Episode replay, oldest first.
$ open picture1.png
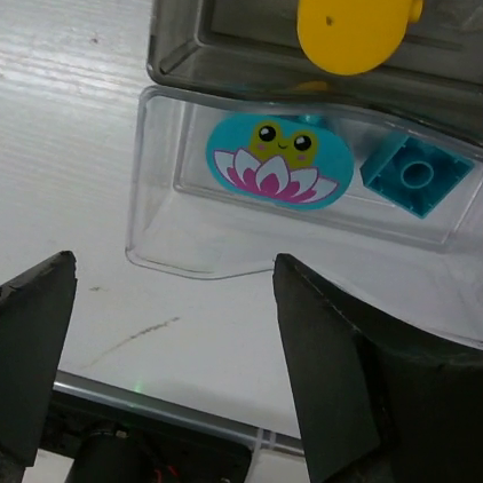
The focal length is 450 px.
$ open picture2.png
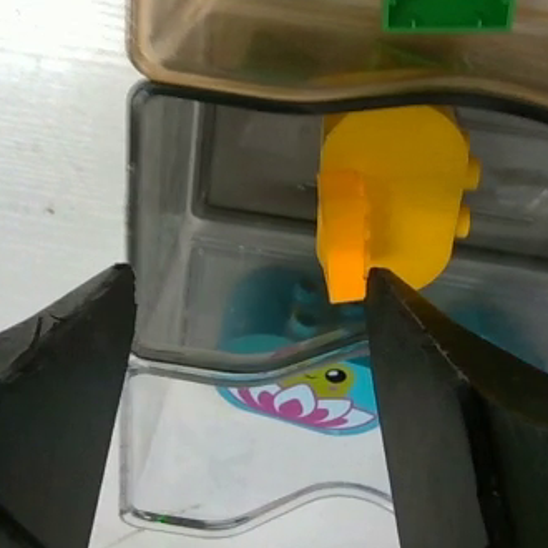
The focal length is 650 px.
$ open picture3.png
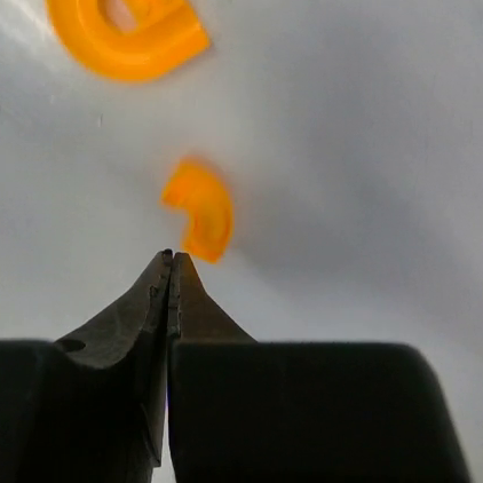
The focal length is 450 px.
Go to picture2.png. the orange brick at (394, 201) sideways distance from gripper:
right by 0.04 m
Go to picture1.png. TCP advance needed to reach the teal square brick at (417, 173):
0.06 m
